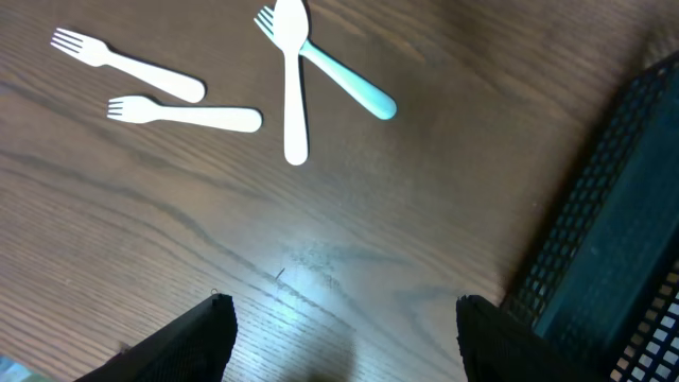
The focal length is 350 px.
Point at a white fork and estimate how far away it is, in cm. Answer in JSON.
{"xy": [133, 109], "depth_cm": 34.5}
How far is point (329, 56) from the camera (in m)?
0.333
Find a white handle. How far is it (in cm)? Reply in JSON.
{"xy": [177, 84], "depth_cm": 34.2}
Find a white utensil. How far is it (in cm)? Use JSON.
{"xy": [88, 49], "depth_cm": 34.7}
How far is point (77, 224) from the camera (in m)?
0.351
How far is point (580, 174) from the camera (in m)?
0.305
